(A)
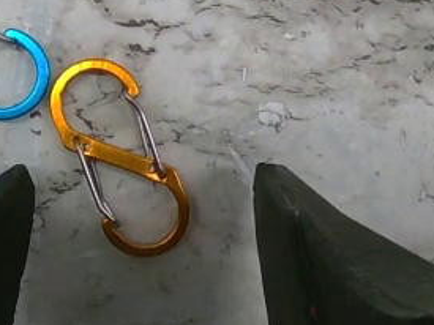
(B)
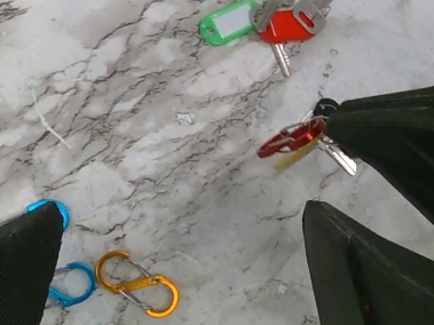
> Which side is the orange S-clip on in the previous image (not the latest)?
left
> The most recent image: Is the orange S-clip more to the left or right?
left
